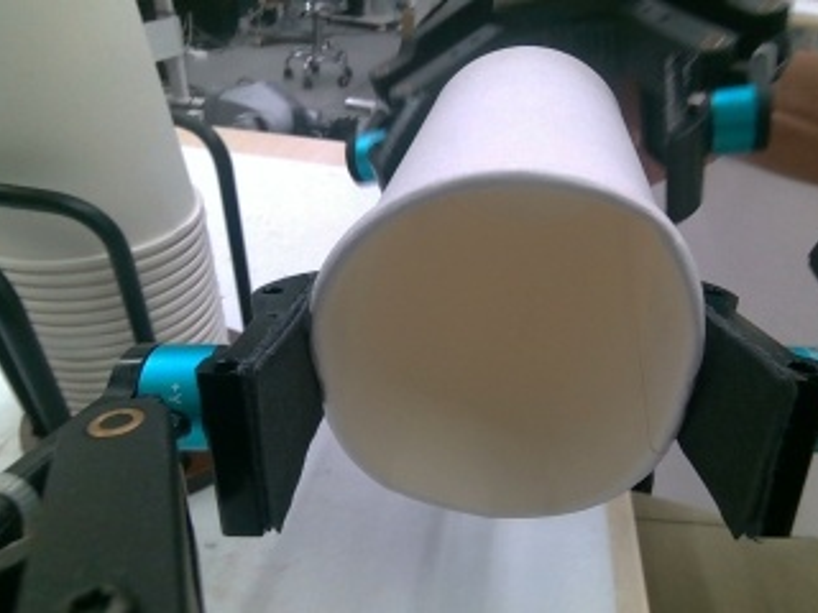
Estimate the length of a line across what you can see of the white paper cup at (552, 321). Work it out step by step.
Real size ≈ 5.8 cm
Edges: (378, 202), (682, 410)
Size in pixels = √((682 - 378)² + (410 - 202)²) = 368 px
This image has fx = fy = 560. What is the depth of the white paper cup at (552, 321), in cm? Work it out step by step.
Depth = focal length · real size / size in pixels = 560 · 5.8 / 368 = 8.8 cm
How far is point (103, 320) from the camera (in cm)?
18.4
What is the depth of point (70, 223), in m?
0.164
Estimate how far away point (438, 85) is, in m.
0.170
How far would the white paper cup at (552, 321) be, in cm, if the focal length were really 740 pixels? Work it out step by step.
Depth = focal length · real size / size in pixels = 740 · 5.8 / 368 = 11.7 cm
